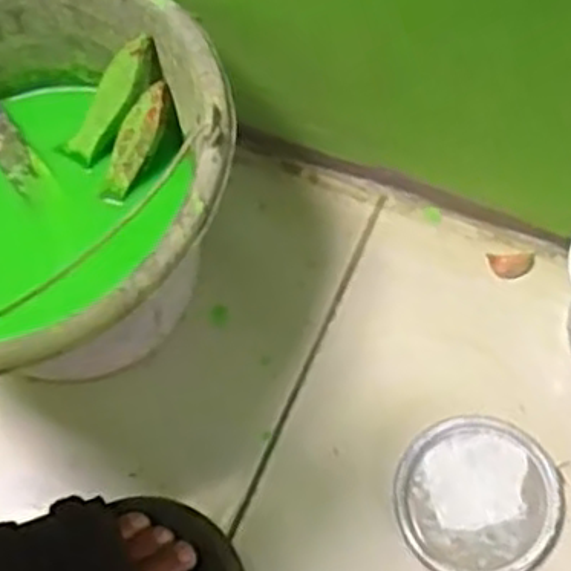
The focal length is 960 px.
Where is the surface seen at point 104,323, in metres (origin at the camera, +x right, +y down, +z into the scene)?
(-0.086, 0.018, 0.468)

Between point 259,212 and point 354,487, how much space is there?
0.205 meters

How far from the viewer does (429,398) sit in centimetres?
60.0

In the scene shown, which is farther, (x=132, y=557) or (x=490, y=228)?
(x=490, y=228)

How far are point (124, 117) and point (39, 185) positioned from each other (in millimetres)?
77

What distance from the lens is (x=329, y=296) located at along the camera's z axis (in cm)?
63.7

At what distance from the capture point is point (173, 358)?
0.638 m

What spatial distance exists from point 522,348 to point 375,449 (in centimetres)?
11.4

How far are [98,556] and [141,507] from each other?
4.4 cm

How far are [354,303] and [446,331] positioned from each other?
6.3 cm

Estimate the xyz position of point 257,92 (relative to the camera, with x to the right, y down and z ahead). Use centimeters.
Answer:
(-1.9, -13.1, 64.4)

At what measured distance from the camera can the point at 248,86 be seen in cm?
64.2

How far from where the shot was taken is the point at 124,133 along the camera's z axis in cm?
58.2

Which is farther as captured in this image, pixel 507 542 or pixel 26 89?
pixel 26 89

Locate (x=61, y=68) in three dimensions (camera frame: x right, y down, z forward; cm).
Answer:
(-14.5, -14.1, 62.0)

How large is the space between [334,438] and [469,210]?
17.9cm

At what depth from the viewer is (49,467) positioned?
61.8 centimetres

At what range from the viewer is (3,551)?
0.548m

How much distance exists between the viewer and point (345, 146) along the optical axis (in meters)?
0.648

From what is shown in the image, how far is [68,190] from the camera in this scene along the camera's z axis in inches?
24.03
